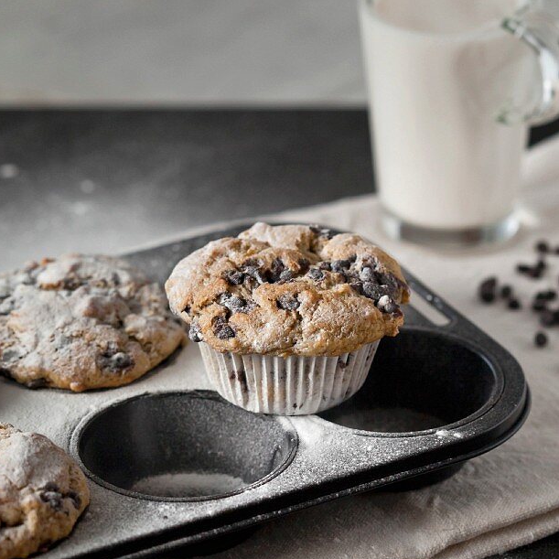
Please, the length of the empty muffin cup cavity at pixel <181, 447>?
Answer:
73 millimetres
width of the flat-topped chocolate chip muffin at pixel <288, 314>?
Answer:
72 millimetres
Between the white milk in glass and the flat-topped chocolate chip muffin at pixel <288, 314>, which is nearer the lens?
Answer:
The flat-topped chocolate chip muffin
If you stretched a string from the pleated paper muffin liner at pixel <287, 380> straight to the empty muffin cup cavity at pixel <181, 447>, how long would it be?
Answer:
51 millimetres
